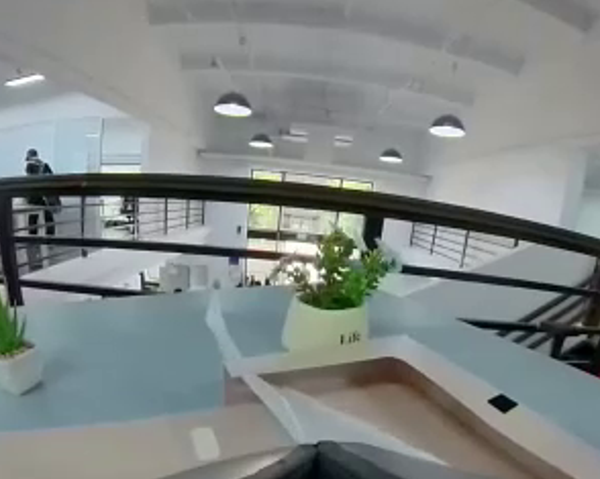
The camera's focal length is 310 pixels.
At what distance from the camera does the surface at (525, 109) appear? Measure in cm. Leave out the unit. 438.7
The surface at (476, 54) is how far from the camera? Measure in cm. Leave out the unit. 432.8
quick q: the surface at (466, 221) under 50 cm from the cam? No.
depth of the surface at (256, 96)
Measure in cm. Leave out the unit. 659.4
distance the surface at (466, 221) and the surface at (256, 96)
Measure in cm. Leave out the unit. 663.6
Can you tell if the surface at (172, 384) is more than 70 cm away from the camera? No.
